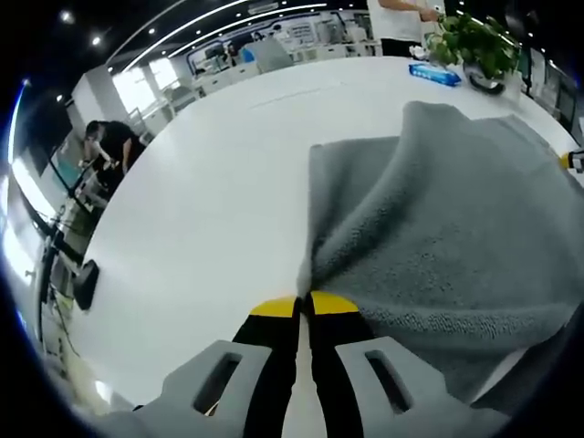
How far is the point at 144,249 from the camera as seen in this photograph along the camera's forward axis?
189mm

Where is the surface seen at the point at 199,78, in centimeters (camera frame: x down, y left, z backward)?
(-351.9, 263.6, -368.6)

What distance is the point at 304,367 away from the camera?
0.091m

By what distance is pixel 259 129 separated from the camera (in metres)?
0.306

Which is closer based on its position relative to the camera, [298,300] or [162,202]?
[298,300]

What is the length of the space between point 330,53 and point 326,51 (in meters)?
0.066

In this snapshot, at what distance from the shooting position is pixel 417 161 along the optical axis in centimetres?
14.6

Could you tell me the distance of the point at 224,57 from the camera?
3288 mm

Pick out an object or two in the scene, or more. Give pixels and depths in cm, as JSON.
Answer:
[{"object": "grey towel", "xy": [438, 229], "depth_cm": 11.5}]

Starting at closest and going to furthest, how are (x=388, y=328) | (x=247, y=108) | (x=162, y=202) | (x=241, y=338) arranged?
(x=241, y=338)
(x=388, y=328)
(x=162, y=202)
(x=247, y=108)

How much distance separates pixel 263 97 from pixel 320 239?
0.476 m

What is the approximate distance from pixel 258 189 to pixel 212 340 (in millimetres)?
153

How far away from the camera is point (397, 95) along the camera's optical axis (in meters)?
0.310

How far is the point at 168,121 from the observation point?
200.6 centimetres

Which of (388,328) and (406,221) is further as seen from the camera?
(406,221)

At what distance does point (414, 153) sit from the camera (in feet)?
0.491

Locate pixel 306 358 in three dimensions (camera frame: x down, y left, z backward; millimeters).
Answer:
(90, -4, -95)

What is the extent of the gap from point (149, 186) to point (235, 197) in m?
0.254
